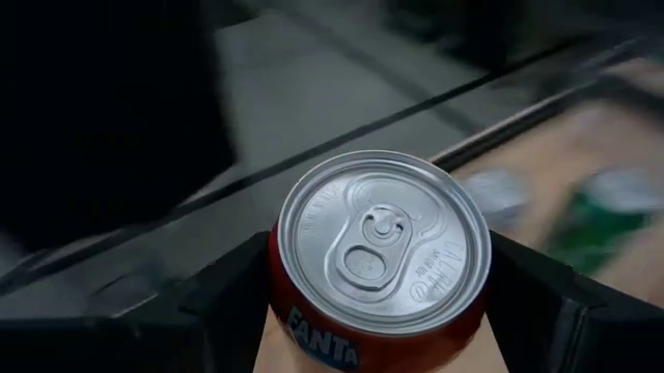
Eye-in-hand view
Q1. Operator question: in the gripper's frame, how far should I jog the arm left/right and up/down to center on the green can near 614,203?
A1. right by 8.9 inches, down by 2.0 inches

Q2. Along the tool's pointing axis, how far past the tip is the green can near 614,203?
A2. around 6.4 inches

